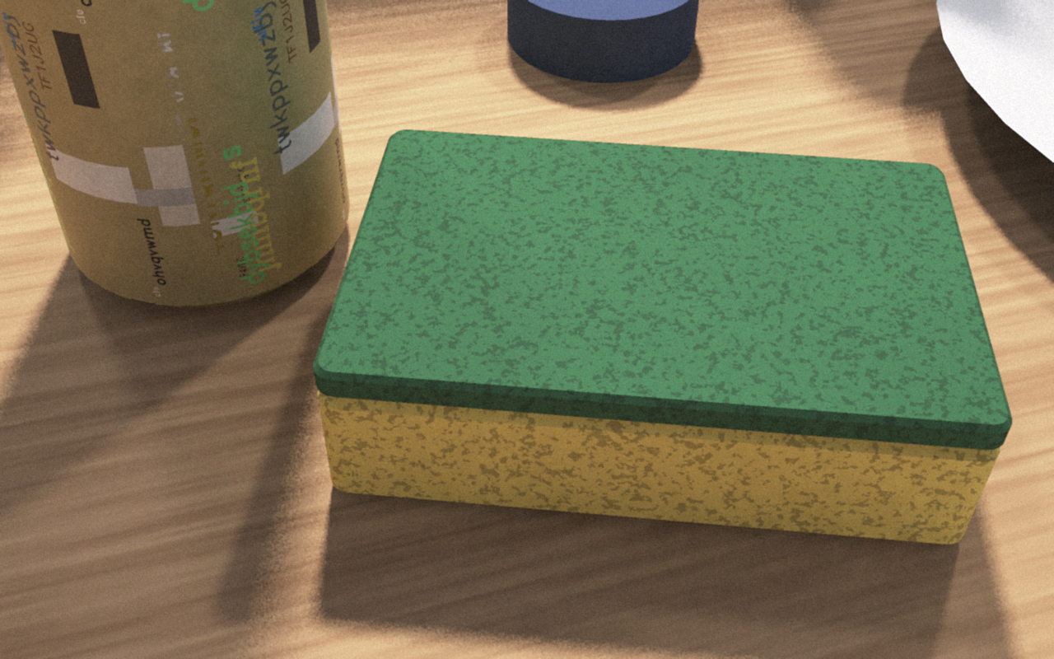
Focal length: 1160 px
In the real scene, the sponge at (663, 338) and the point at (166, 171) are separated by ten centimetres, point to point.
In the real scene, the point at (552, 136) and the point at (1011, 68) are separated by twelve centimetres, point to point.
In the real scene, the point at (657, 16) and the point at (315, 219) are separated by twelve centimetres, point to point.
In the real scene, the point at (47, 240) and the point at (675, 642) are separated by seventeen centimetres, point to point.
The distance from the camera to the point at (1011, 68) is thirty centimetres.
